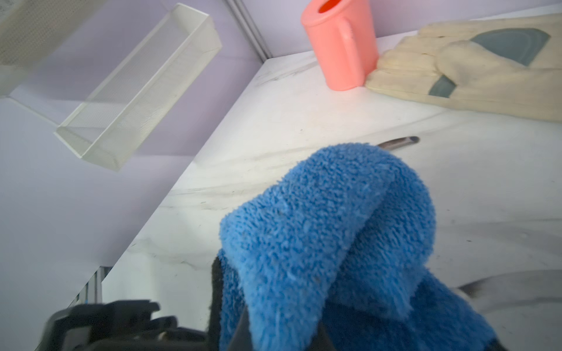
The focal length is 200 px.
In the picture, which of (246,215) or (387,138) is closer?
(246,215)

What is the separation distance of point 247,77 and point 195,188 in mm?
375

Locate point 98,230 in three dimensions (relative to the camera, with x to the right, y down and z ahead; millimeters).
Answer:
(-441, 134, 483)

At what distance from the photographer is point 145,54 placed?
42.7cm

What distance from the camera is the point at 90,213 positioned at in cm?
46.4

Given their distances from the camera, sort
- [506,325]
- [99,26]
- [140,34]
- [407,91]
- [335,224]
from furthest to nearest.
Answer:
[140,34] > [99,26] > [407,91] > [506,325] > [335,224]

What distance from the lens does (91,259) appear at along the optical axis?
0.490m

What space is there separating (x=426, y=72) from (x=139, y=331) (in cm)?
38.0

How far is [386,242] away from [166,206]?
0.517 m

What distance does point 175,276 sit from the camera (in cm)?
33.9

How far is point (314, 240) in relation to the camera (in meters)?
0.063

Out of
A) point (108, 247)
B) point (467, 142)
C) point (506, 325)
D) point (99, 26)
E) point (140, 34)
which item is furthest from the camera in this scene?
point (108, 247)

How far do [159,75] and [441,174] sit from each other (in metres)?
0.439

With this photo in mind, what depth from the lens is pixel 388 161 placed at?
79 millimetres

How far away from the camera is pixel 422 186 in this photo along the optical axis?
0.264 ft

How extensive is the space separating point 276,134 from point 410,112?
0.721ft

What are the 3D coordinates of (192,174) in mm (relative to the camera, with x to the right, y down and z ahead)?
(-212, 7, 493)

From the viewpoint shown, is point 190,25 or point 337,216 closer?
point 337,216

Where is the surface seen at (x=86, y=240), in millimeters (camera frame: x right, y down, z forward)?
(-461, 156, 473)

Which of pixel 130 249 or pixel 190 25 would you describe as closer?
pixel 190 25

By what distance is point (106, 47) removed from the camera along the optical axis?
1.313ft

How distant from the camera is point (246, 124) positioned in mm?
476

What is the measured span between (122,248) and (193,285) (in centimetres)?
36.4
